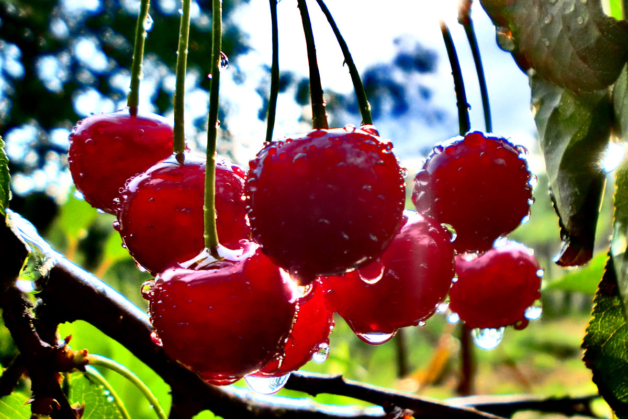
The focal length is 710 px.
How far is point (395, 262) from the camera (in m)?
0.103
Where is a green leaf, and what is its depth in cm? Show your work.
Location: (573, 161)
Opposite edges: (568, 91), (581, 262)
Apparent size = √((581 − 568)² + (262 − 91)²) = 171 px
Real size ≈ 2.7 cm
Distance from the camera = focal length × real size / apparent size = 710 × 2.7 / 171 = 11.2 cm
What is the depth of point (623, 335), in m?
0.114
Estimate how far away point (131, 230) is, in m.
0.099
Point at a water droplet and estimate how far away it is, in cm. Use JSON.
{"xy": [267, 383], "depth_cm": 11.9}
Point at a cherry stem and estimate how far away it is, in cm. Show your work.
Location: (456, 81)
Opposite edges: (444, 22), (467, 131)
Apparent size = √((467 − 444)² + (131 − 22)²) = 111 px
Real size ≈ 1.9 cm
Distance from the camera = focal length × real size / apparent size = 710 × 1.9 / 111 = 12.2 cm
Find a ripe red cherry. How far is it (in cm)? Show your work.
Location: (325, 201)
Opposite edges: (252, 232), (401, 168)
Apparent size = √((401 − 252)² + (232 − 168)²) = 162 px
Real size ≈ 2.0 cm
Distance from the camera = focal length × real size / apparent size = 710 × 2.0 / 162 = 8.8 cm
